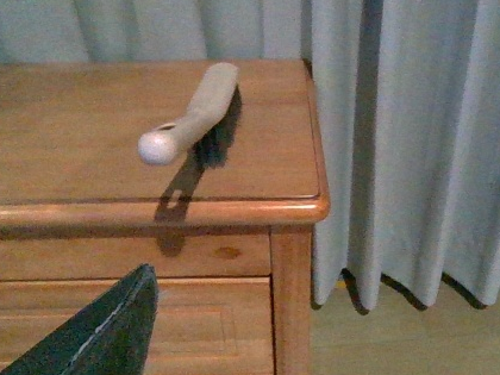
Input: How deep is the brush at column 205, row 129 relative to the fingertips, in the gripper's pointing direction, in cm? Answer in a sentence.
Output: The fingertips would come level with the brush at column 205, row 129 after a forward move of 28.7 centimetres.
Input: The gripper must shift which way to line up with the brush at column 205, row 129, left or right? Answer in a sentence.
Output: Relative to the gripper, the brush at column 205, row 129 is on the left.
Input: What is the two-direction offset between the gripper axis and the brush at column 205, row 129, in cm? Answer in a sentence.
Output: The in-plane displacement from the gripper axis to the brush at column 205, row 129 amounts to 9.4 centimetres to the left and 9.4 centimetres down.
